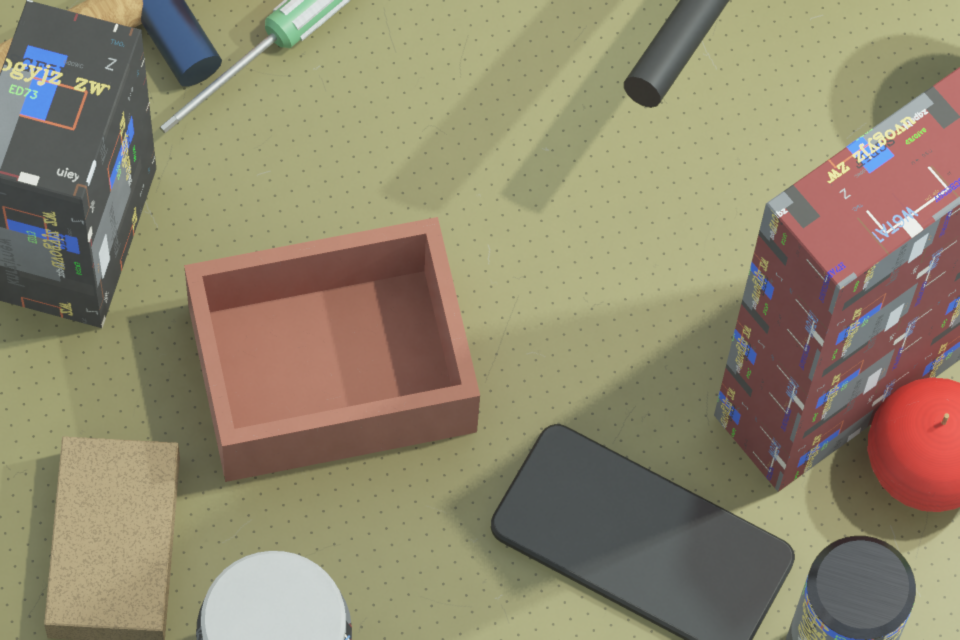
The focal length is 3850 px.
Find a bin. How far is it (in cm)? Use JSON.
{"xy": [332, 349], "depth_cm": 204.3}
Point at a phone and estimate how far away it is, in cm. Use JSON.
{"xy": [641, 539], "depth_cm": 200.2}
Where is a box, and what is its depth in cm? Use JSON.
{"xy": [112, 540], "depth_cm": 197.6}
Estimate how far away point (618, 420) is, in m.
2.036
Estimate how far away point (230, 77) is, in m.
2.092
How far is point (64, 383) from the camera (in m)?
2.034
